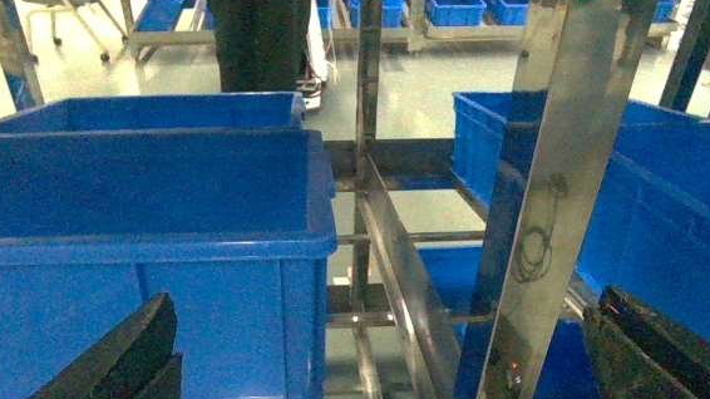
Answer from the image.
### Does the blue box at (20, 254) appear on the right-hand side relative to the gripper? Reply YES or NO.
NO.

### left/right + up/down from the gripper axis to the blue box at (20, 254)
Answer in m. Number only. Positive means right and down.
(-0.218, 0.137)

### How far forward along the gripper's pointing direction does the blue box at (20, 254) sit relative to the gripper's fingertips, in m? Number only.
0.188

